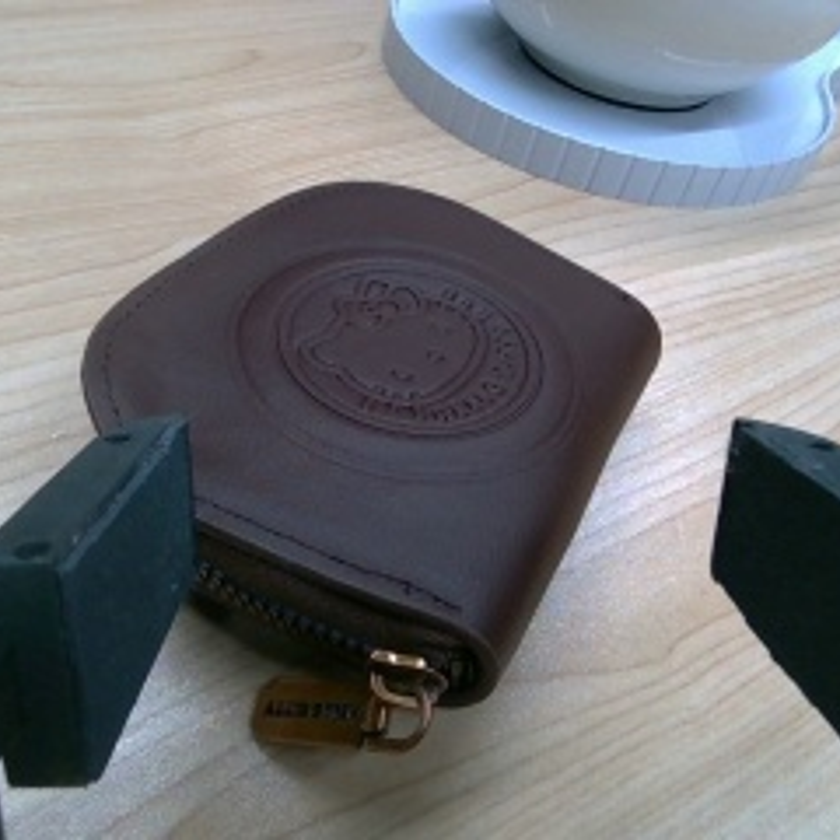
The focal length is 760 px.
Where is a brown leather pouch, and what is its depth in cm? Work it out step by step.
Pixel: (400, 365)
Edges: (132, 297), (573, 534)
Span in pixels = sqrt((573 - 132)**2 + (534 - 297)**2) = 501 px
Actual span ~ 8.6 cm
Depth = focal length * actual span / span in pixels = 760 * 8.6 / 501 = 13.0 cm
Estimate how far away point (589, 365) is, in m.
0.145
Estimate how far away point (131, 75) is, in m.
0.244
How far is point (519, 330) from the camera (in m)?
0.147
